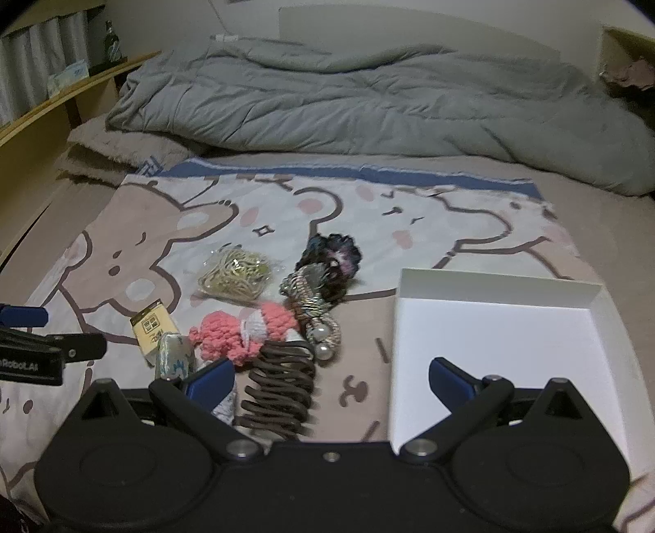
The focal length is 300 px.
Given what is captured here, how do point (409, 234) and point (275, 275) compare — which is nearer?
point (275, 275)

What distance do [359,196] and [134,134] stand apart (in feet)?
2.069

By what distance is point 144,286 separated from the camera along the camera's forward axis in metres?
0.407

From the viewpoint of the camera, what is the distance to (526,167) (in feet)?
2.190

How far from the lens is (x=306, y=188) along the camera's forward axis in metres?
0.546

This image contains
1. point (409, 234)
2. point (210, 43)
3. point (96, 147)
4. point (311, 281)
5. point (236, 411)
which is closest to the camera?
point (236, 411)

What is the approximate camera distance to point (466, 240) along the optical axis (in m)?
0.451

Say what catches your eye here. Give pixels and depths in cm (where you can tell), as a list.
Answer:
- beaded hair tie (315,311)
- dark scrunchie (331,258): 36.8 cm
- white tray (507,340): 32.6 cm

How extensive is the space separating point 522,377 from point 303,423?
0.249 meters

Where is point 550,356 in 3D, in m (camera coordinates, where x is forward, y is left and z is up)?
(0.302, -0.270, -0.089)

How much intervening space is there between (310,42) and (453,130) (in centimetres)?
72.0

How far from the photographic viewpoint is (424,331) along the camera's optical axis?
0.344 meters

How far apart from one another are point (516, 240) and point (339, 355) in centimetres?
35.6

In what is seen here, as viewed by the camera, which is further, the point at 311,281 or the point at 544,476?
the point at 311,281

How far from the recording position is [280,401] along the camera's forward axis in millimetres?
255

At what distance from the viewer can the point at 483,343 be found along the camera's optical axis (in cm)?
32.7

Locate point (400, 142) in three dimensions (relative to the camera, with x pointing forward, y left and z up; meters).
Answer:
(0.676, -0.162, 0.347)

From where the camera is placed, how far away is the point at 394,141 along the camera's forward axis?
2.218 ft
